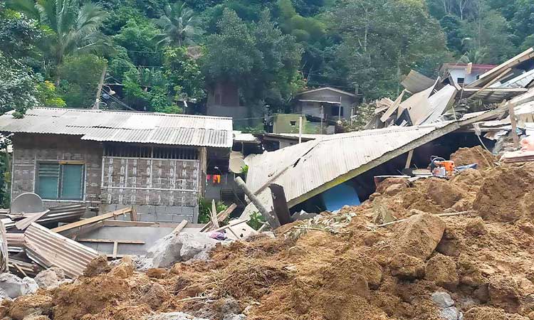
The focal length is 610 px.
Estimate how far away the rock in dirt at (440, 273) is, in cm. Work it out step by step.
Edges: (444, 254), (444, 288)
Physical span ≈ 29.2 cm
Apparent span = 288 − 254 = 34 px
Depth = focal length × physical span ÷ apparent span = 610 × 29.2 ÷ 34 = 523.9 cm
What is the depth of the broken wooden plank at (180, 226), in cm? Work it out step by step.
Edges: (186, 220), (174, 233)
Physical span ≈ 40.2 cm
Apparent span = √((186 − 174)² + (233 − 220)²) = 18 px
Depth = focal length × physical span ÷ apparent span = 610 × 40.2 ÷ 18 = 1362.3 cm
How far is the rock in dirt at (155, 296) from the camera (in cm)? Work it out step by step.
Edges: (143, 302), (164, 286)
Physical span ≈ 25.0 cm
Apparent span = √((164 − 143)² + (302 − 286)²) = 26 px
Depth = focal length × physical span ÷ apparent span = 610 × 25.0 ÷ 26 = 586.5 cm
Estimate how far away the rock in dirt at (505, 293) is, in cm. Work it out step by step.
Edges: (506, 276), (506, 310)
Physical span ≈ 28.5 cm
Apparent span = 310 − 276 = 34 px
Depth = focal length × physical span ÷ apparent span = 610 × 28.5 ÷ 34 = 511.3 cm
